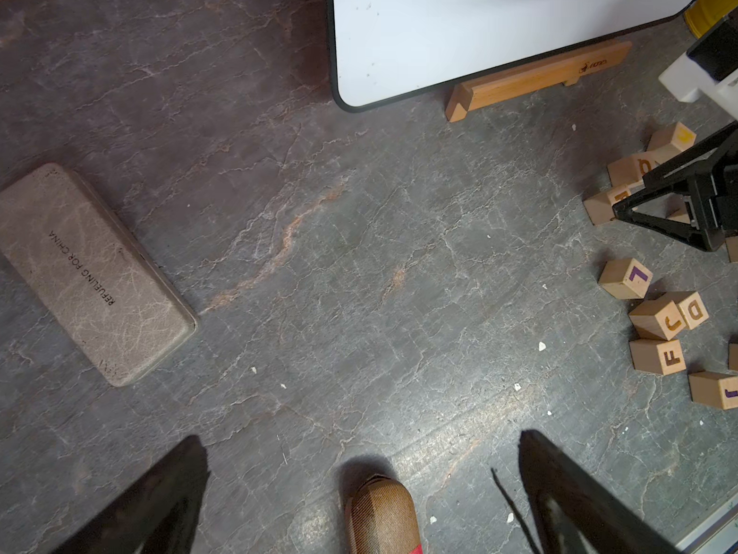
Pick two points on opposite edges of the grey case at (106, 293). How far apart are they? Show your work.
Physical size ≈ 16.2 cm
Edge pixels: (16, 181), (161, 360)
Size in the image = √((161 − 16)² + (360 − 181)²) = 230 px
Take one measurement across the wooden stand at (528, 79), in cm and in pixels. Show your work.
Physical size ≈ 19.2 cm
Edge pixels: (447, 105), (630, 47)
Size in the image = √((630 − 447)² + (105 − 47)²) = 192 px
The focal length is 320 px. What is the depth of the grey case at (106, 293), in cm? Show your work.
Distance from the camera = focal length × physical size / size in the image = 320 × 16.2 / 230 = 22.5 cm
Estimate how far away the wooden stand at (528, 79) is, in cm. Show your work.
Distance from the camera = focal length × physical size / size in the image = 320 × 19.2 / 192 = 32.0 cm
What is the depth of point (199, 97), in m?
0.30
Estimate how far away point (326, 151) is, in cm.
31.5
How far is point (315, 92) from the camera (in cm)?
32.0
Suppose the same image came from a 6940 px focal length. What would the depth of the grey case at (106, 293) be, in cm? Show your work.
Distance from the camera = focal length × physical size / size in the image = 6940 × 16.2 / 230 = 488.8 cm
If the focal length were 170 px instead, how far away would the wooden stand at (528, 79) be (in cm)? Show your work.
Distance from the camera = focal length × physical size / size in the image = 170 × 19.2 / 192 = 17.0 cm
